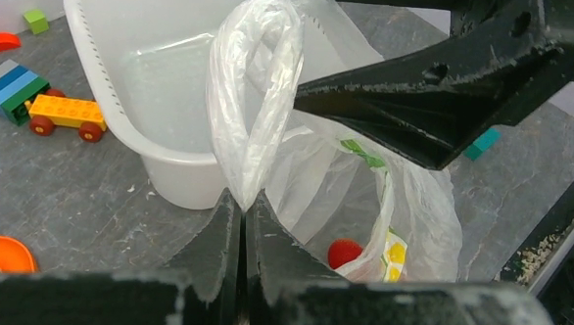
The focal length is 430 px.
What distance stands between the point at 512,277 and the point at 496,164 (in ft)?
0.527

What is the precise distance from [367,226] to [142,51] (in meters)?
0.410

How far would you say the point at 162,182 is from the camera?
45.1 centimetres

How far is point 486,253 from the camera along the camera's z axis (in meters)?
0.531

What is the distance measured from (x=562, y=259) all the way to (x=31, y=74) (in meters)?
0.710

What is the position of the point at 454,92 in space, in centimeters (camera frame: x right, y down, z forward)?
(5.7, -2.4, 15.1)

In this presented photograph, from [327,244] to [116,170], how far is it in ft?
0.891

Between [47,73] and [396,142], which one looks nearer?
[396,142]

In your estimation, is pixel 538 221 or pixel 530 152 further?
pixel 530 152

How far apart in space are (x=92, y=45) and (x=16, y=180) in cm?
19.8

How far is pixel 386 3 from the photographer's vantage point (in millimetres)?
232

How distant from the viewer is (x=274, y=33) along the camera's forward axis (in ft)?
0.392

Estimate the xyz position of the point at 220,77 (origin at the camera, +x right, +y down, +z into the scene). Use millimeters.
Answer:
(-18, -23, 113)

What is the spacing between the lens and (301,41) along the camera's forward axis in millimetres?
121

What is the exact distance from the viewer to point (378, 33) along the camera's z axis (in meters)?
0.746

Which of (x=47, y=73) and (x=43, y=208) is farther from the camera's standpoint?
(x=47, y=73)

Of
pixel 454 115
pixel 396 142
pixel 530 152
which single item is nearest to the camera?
pixel 454 115

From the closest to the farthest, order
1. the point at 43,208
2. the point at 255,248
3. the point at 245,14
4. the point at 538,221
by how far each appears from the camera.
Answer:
the point at 255,248, the point at 245,14, the point at 43,208, the point at 538,221

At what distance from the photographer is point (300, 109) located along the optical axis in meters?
0.205

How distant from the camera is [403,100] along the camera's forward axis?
17.7 cm

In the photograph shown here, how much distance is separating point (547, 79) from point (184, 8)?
57.2cm

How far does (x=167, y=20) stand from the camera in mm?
611

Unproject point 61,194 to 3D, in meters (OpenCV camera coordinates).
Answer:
(-0.268, 0.038, 0.482)
